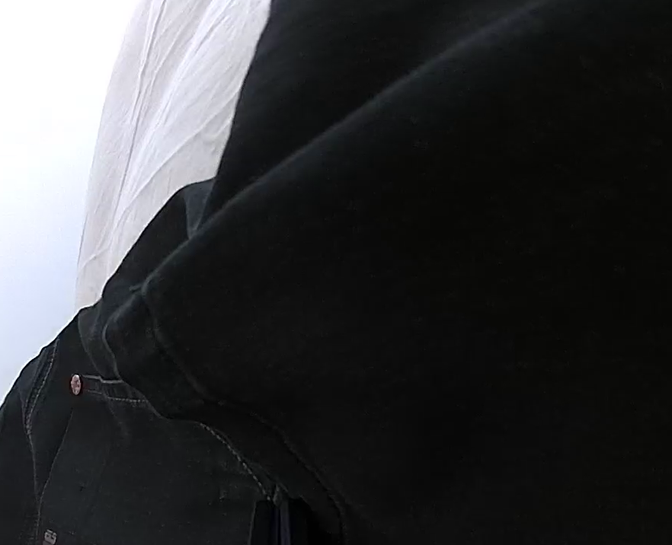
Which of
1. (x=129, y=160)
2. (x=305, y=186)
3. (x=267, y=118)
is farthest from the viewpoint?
(x=129, y=160)

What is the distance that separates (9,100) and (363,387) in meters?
1.376

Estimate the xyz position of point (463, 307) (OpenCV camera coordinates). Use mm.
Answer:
(20, 5, 71)

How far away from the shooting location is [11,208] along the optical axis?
92.5 centimetres

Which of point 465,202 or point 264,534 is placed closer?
point 465,202

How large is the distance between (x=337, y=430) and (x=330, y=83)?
0.071 m

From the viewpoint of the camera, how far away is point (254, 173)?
0.100 meters

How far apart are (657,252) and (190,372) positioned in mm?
92

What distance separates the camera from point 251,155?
102 millimetres

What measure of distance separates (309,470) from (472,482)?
3.8cm

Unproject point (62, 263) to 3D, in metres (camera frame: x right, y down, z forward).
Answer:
(-0.631, -0.050, 0.963)

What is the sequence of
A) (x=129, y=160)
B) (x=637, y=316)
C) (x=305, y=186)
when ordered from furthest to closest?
(x=129, y=160), (x=305, y=186), (x=637, y=316)

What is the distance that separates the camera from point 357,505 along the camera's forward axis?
0.088m

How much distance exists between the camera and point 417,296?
7.5 centimetres

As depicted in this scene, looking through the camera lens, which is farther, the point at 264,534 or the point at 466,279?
the point at 264,534

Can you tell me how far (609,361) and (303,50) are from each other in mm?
85

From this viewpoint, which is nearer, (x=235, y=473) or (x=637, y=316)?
(x=637, y=316)

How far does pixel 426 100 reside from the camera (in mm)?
68

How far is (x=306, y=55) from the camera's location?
0.095 meters

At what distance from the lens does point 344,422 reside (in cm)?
8.6

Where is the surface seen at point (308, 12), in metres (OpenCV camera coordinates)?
(-0.004, -0.062, 0.097)

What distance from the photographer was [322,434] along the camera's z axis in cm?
8.9

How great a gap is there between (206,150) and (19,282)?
95.9 centimetres
